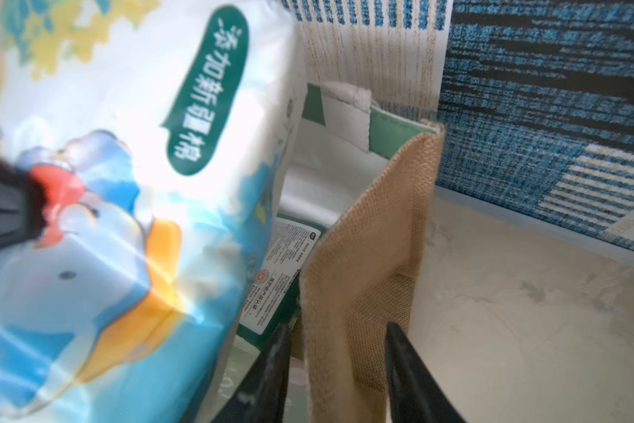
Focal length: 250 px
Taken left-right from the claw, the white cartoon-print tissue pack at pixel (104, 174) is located 75 millimeters to the left.
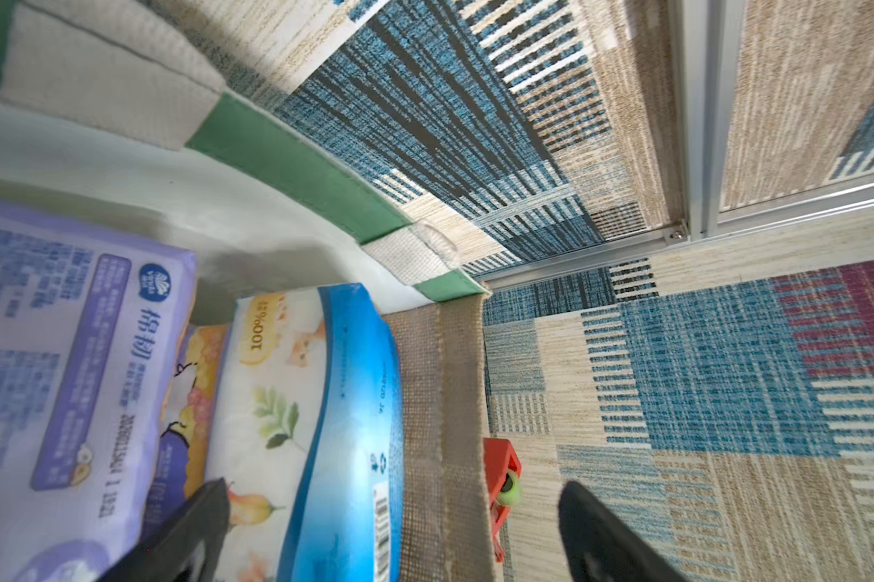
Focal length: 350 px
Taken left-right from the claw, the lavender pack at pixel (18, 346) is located 124 millimeters to the left.
